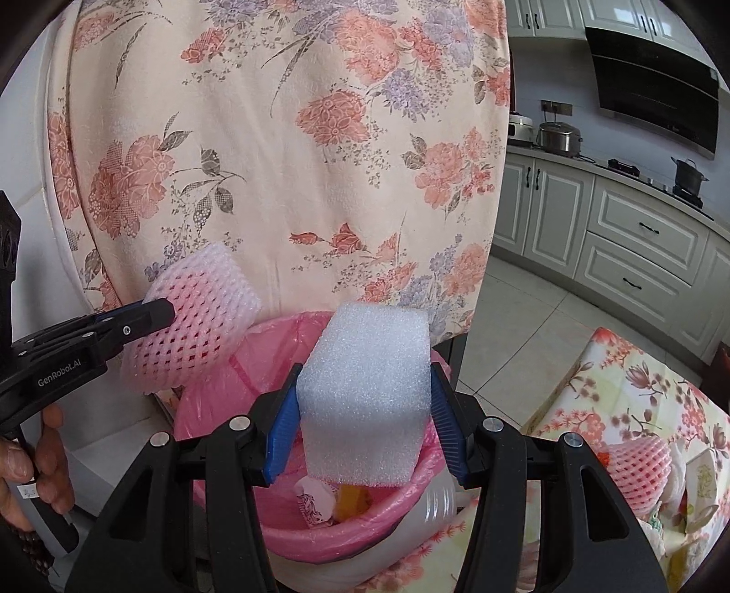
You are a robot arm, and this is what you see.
Estimate depth: the spot at pixel (x=425, y=232). Roughly is fine. Spell it out.
Forty-four centimetres
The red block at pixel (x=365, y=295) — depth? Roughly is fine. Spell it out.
Not in view
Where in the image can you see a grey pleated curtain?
Not in the image
The bin at pixel (x=273, y=347) or the spot at pixel (x=180, y=375), which one's closer?
The spot at pixel (x=180, y=375)
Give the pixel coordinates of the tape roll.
Not in view
So how much further back is the spot at pixel (x=258, y=334) than the white foam block at pixel (x=365, y=397), then? Roughly is fine. Spell it out.
Twenty centimetres
How far is the spot at pixel (x=487, y=504) from the floral curtain at pixel (x=283, y=160)? Roughly is fine. Spell it out.
Thirty-two centimetres
